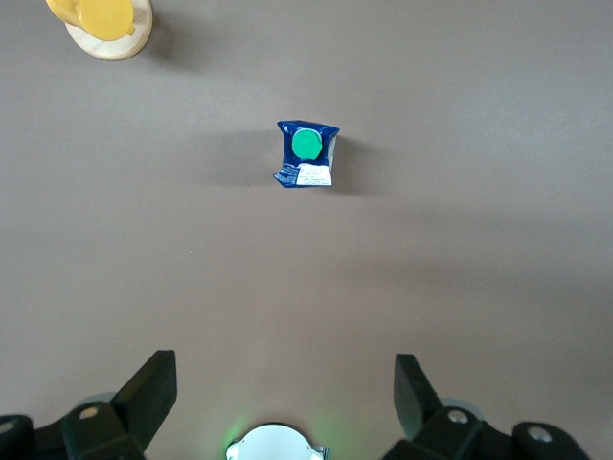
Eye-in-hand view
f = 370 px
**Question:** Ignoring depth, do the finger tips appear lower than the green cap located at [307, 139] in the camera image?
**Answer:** yes

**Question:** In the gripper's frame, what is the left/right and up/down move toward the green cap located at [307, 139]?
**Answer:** 0.8 centimetres right, 14.2 centimetres up

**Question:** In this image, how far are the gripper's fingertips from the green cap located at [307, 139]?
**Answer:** 28.1 centimetres

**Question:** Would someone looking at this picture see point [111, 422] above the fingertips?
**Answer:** no

